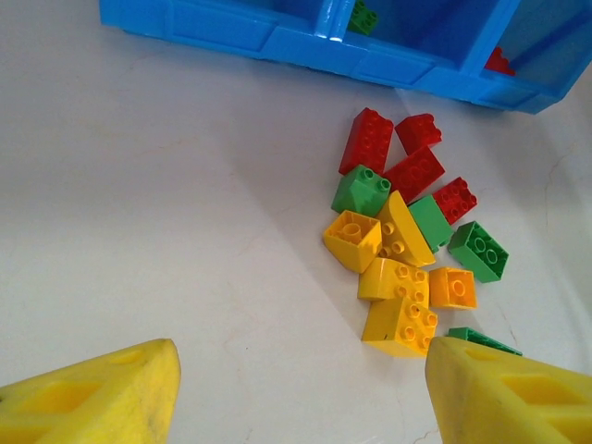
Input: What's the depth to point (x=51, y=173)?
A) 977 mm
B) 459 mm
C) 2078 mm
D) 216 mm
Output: D)
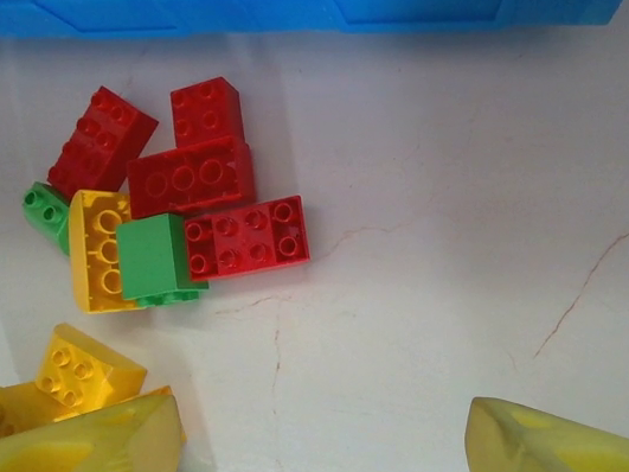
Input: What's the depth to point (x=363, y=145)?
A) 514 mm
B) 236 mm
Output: B)
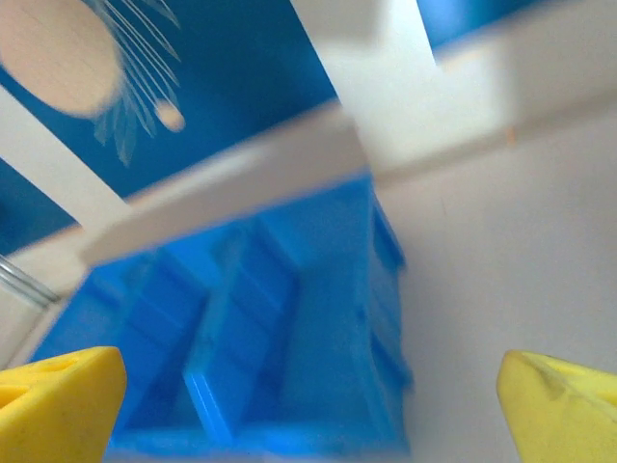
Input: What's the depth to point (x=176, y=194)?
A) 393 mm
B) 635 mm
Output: B)
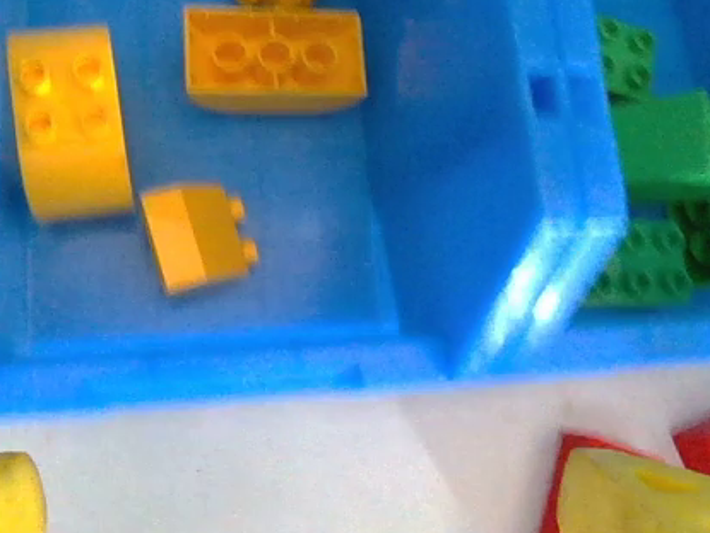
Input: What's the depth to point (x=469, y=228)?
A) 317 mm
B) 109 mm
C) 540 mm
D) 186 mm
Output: D)
